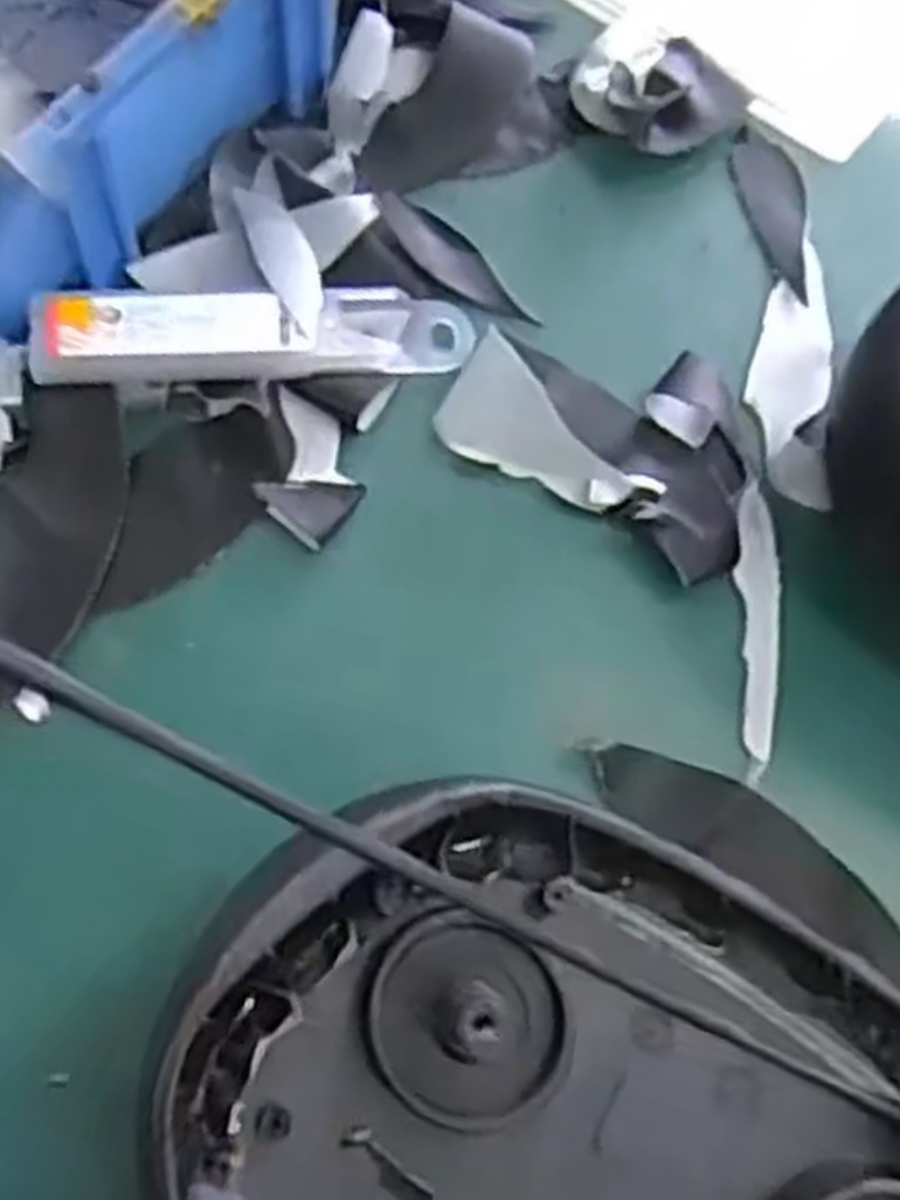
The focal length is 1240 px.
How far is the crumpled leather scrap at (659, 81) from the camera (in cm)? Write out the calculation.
Endpoints: (581, 56), (738, 132)
Actual size ≈ 5.4 cm
Size in the image = √((738 - 581)² + (132 - 56)²) = 174 px
Distance = focal length × actual size / size in the image = 1240 × 5.4 / 174 = 38.5 cm
